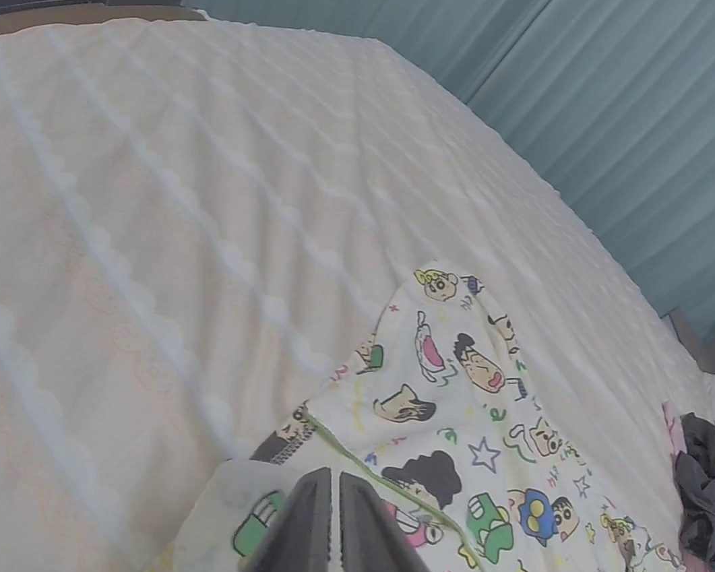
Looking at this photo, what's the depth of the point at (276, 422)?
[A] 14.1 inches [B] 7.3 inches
B
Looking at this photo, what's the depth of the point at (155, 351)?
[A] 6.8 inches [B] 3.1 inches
A
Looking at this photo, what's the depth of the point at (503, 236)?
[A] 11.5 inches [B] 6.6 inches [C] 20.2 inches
C
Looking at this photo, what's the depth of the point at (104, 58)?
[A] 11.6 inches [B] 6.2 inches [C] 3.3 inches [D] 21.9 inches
A
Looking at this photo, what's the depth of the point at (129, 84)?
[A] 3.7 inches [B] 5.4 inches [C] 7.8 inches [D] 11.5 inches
D
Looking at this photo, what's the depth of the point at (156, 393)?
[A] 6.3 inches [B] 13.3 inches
A
